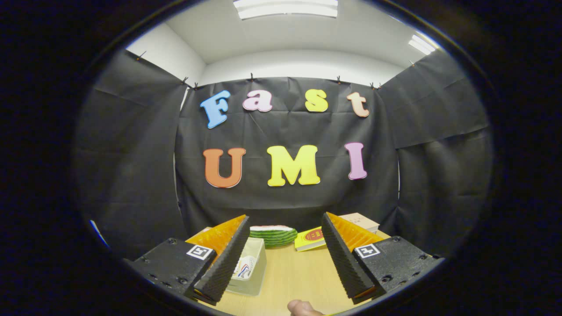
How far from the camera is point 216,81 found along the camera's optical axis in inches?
48.23

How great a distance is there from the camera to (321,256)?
20.25 inches

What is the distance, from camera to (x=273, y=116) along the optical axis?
1027 millimetres

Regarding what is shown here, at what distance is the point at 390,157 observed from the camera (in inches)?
36.98

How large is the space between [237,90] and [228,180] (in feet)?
2.929

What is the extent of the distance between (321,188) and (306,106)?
726 millimetres

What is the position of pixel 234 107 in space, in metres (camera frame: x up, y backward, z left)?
(0.496, -1.041, 0.419)

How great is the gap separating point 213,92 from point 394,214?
2.075 m

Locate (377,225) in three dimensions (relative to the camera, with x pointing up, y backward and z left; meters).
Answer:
(-0.401, -0.541, -0.490)

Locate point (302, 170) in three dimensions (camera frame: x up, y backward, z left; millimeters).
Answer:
(-89, -964, -118)

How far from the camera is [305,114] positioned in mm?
1036

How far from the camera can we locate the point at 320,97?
1.070 m

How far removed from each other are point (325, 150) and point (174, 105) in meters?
1.308

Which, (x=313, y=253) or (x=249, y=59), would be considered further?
(x=249, y=59)

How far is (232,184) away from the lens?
36.29 inches

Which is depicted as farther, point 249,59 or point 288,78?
point 249,59

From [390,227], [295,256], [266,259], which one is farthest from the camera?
[390,227]

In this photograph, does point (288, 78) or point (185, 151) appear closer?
point (185, 151)

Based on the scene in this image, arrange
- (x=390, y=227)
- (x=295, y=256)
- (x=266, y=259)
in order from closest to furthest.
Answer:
(x=266, y=259), (x=295, y=256), (x=390, y=227)

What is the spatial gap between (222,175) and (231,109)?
609mm

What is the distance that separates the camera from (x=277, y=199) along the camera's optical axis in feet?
2.999

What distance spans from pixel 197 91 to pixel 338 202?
1.721 metres

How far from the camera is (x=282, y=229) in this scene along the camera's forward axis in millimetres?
654
